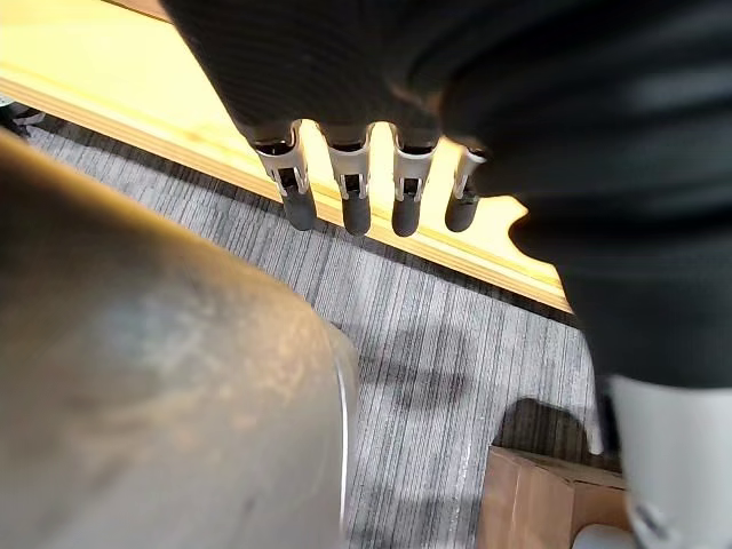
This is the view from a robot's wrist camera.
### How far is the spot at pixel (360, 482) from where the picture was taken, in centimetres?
53.1 cm

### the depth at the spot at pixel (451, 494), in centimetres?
56.7 cm

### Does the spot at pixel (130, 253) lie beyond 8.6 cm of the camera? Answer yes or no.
no

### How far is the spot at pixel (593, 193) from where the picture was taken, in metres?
0.051 m

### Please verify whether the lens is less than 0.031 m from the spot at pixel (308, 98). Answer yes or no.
no

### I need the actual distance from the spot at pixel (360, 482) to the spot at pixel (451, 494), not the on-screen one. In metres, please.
0.156 m

